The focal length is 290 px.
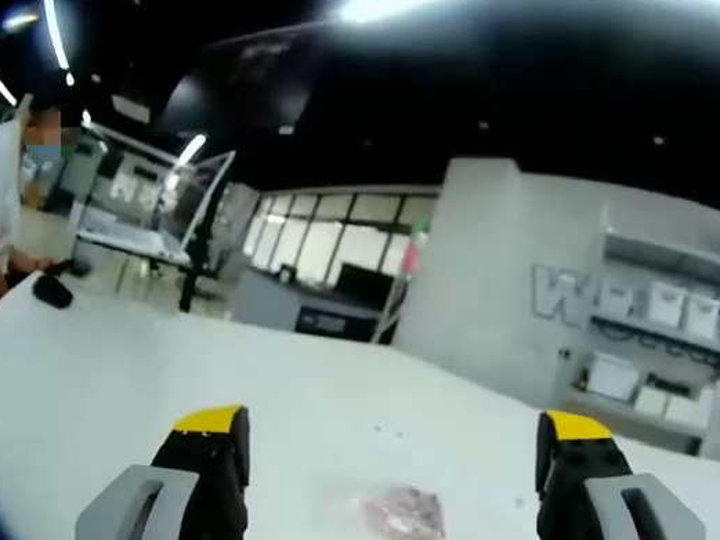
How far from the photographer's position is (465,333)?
98.34 inches

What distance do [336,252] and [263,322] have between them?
2.395 metres

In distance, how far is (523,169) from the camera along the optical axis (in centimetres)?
250.2

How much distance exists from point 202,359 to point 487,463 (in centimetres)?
48.2

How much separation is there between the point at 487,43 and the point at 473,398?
2296mm

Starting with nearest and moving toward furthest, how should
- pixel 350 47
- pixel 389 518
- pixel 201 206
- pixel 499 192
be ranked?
pixel 389 518 < pixel 201 206 < pixel 350 47 < pixel 499 192

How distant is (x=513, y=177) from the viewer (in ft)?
8.279

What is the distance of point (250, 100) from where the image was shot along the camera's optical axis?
0.563 metres

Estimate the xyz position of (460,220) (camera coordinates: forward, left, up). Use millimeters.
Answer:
(2759, -994, 500)

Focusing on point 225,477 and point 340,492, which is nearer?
point 225,477

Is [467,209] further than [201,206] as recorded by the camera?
Yes

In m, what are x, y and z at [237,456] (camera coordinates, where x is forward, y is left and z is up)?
(0.077, 0.043, -0.062)

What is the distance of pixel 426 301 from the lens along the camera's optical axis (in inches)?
109.46

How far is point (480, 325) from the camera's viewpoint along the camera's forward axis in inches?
95.99

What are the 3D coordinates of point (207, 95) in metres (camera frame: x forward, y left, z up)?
(0.615, 0.424, 0.472)

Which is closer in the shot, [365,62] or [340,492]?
[340,492]

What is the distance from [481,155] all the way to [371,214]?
1.997 m

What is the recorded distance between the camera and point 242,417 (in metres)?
0.098

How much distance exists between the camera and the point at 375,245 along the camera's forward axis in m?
4.175

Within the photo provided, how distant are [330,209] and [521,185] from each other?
3240 millimetres

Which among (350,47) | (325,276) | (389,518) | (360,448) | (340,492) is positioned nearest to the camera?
(389,518)

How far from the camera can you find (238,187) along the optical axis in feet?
17.841

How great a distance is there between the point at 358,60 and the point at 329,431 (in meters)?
2.895
